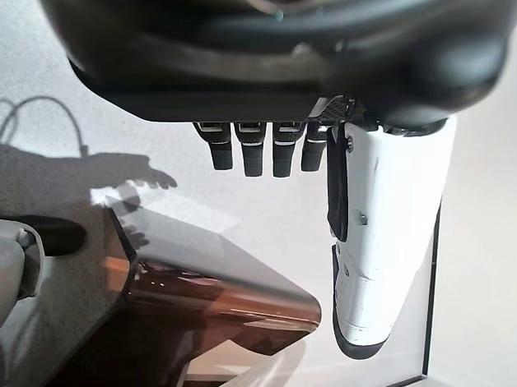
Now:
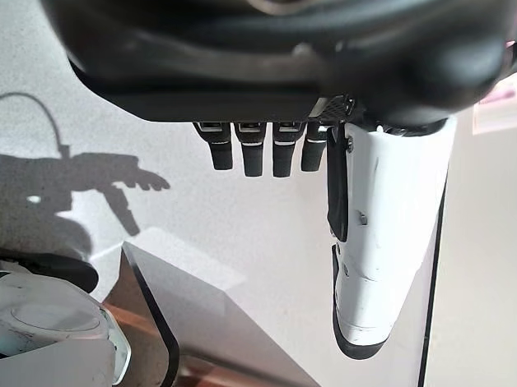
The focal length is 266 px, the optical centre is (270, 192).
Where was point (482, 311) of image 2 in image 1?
[484, 224]
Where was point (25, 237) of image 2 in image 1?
[1, 201]
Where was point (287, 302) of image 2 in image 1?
[286, 238]
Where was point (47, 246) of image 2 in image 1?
[26, 208]
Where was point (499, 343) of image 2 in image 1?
[502, 251]
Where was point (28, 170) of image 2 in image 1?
out of view
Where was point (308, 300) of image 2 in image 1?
[307, 234]
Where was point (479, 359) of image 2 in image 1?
[483, 268]
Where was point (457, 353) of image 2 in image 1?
[462, 266]
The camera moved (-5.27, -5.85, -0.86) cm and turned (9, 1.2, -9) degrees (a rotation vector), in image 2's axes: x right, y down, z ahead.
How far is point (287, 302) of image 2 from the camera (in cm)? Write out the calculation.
Same point in image 1: (286, 238)
Lens distortion: small
Without the rotation = (286, 238) rotated by (-9, -1.2, 9) degrees = (270, 284)
Parallax in y = 284 − 302 = -18 px
Pixels from centre = 284 − 192 = 92 px
Depth = (focal length × move down − pixels from centre × move ahead) ÷ parallax = (266 × (-5.85) − 92 × (-0.86)) ÷ (-18) = (-1556.1 − (-79.12)) ÷ (-18) = -1476.98 ÷ (-18) = 82.1 cm
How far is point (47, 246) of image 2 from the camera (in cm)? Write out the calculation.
Same point in image 1: (26, 208)
Lens distortion: small
Without the rotation = (26, 208) rotated by (-9, -1.2, 9) degrees = (10, 211)
Parallax in x = 10 − 47 = -37 px
Pixels from centre = 10 − 270 = -260 px
Depth = (focal length × move right − pixels from centre × move ahead) ÷ parallax = (266 × (-5.27) − (-260) × (-0.86)) ÷ (-37) = (-1401.82 − 223.6) ÷ (-37) = -1625.42 ÷ (-37) = 43.9 cm
